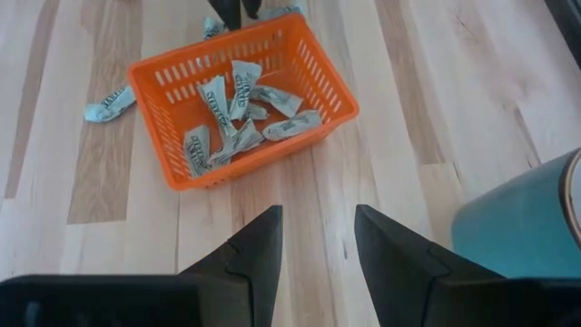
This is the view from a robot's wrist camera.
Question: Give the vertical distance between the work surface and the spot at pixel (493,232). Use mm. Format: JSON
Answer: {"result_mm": 58}

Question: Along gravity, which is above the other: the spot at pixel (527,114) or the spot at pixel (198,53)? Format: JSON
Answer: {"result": "spot at pixel (198,53)"}

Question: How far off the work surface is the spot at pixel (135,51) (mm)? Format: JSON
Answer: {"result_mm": 0}

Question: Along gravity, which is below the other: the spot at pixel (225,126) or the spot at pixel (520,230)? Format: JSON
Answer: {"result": "spot at pixel (225,126)"}

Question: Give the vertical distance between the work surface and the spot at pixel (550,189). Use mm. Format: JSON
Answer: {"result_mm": 108}

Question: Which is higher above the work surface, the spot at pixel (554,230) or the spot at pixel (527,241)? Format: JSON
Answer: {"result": "spot at pixel (554,230)"}

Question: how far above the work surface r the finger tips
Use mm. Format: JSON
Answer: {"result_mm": 145}

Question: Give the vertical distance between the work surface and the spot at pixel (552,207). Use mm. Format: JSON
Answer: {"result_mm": 108}

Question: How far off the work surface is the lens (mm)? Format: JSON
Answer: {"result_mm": 253}

